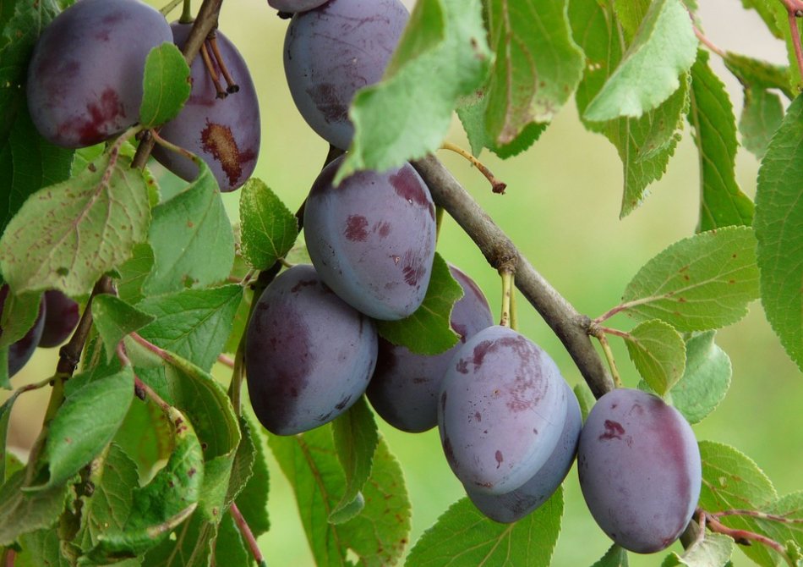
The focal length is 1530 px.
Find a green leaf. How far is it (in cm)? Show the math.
Position in the image: (715, 151)
Edge pixels: (701, 51), (727, 225)
Size in the image = √((727 − 701)² + (225 − 51)²) = 176 px
Physical size ≈ 5.3 cm
Distance from the camera = focal length × physical size ÷ size in the image = 1530 × 5.3 ÷ 176 = 46.1 cm
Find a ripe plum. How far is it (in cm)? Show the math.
Position in the image: (306, 354)
Edge pixels: (301, 432), (311, 266)
Size in the image = √((311 − 301)² + (432 − 266)²) = 166 px
Physical size ≈ 4.2 cm
Distance from the camera = focal length × physical size ÷ size in the image = 1530 × 4.2 ÷ 166 = 38.7 cm
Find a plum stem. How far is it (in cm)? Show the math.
Position in the image: (524, 272)
Edge pixels: (421, 158), (612, 388)
Size in the image = √((612 − 421)² + (388 − 158)²) = 299 px
Physical size ≈ 7.9 cm
Distance from the camera = focal length × physical size ÷ size in the image = 1530 × 7.9 ÷ 299 = 40.4 cm
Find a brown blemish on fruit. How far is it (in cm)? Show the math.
Position in the image: (223, 150)
Edge pixels: (207, 120), (239, 178)
Size in the image = √((239 − 207)² + (178 − 120)²) = 66 px
Physical size ≈ 1.7 cm
Distance from the camera = focal length × physical size ÷ size in the image = 1530 × 1.7 ÷ 66 = 39.4 cm
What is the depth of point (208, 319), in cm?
37.9
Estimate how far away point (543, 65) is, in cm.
31.9
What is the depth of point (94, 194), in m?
0.35
